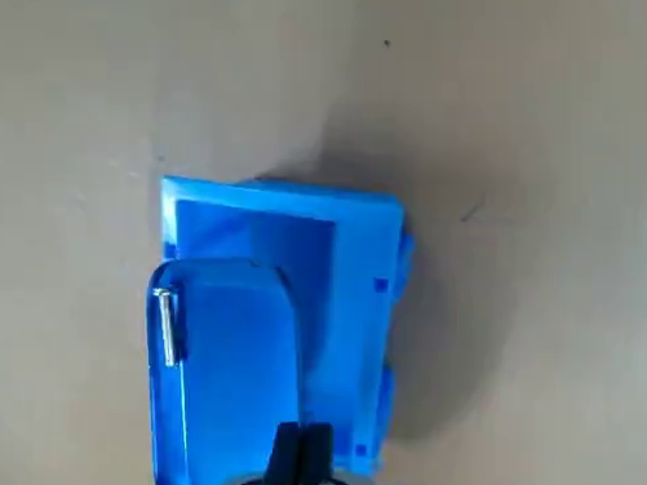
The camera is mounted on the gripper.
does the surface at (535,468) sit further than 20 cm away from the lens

yep

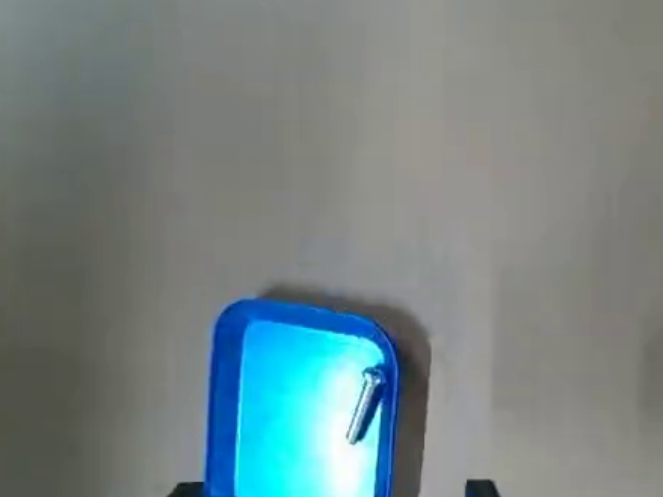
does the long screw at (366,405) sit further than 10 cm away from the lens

yep

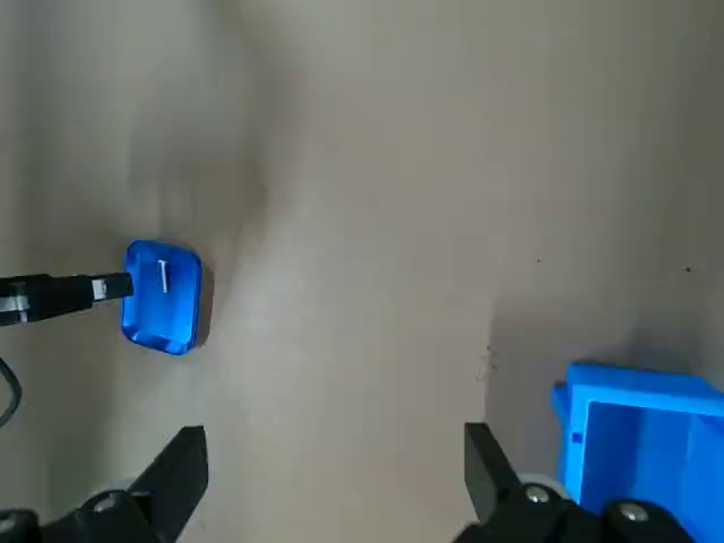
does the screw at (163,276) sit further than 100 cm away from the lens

nope

